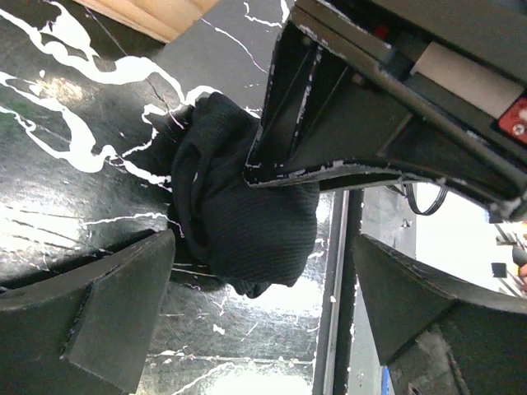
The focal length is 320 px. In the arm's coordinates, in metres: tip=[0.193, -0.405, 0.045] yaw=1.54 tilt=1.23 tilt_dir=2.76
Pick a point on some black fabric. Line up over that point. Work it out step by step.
Black fabric: at (253, 234)
Where the gripper would land: (260, 242)
Offset right in the image ~ -0.008 m
Offset up in the image ~ 0.002 m
Image right, in the arm's axes = (cos(yaw), sin(yaw)) = (cos(1.54), sin(1.54)) = (0.031, 1.000)
Image up, in the arm's axes = (-sin(yaw), cos(yaw)) = (-1.000, 0.031)
Move = offset right * image right + offset up * image up = -0.008 * (0.031, 1.000) + 0.002 * (-1.000, 0.031) = (-0.002, -0.008) m
Target = tip + move = (0.193, -0.405) + (-0.002, -0.008) = (0.191, -0.413) m
Distance to move = sqrt((-0.002)**2 + (-0.008)**2) = 0.008 m
Already lined up (within 0.02 m)? 0.008 < 0.02, so yes
